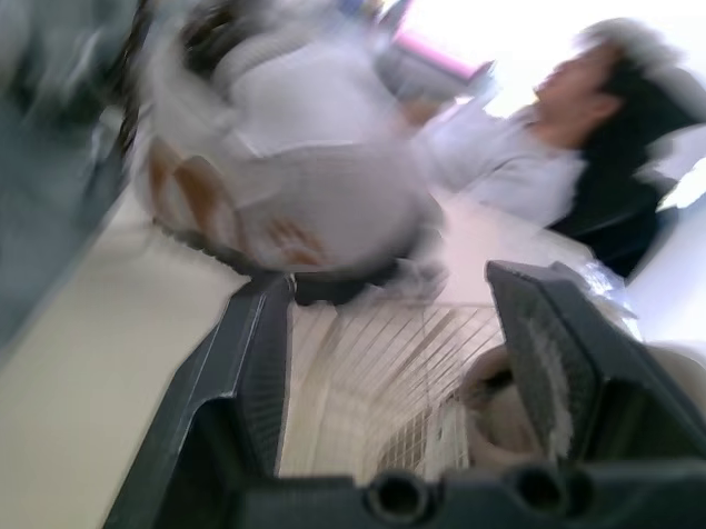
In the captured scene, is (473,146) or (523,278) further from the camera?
(473,146)

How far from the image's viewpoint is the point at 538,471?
0.055 metres

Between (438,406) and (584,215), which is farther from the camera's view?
(584,215)

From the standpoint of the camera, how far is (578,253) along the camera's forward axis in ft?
2.891

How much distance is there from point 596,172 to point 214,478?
1.006 metres

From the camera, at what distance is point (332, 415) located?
408mm

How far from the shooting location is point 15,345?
0.335m

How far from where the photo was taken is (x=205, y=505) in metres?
0.064

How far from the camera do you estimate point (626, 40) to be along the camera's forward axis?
819 mm

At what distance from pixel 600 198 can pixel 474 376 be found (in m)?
0.815

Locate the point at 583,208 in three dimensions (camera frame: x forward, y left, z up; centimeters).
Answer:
(89.1, -47.8, 11.7)

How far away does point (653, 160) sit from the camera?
0.861 meters

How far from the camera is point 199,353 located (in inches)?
2.66

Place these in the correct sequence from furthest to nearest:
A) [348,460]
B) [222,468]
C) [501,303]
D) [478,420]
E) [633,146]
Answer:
[633,146]
[348,460]
[478,420]
[501,303]
[222,468]

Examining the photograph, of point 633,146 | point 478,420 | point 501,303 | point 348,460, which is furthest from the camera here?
point 633,146

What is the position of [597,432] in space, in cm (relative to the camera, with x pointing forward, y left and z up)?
(6.9, -3.9, -2.7)

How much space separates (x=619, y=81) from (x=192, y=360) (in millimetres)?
1017

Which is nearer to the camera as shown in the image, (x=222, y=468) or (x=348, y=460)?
(x=222, y=468)

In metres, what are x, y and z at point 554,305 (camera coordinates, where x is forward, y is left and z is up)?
(0.072, -0.034, -0.007)

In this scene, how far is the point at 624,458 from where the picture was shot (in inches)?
2.67

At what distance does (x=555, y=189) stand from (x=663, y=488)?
921 millimetres

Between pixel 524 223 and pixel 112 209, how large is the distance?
2.406 ft
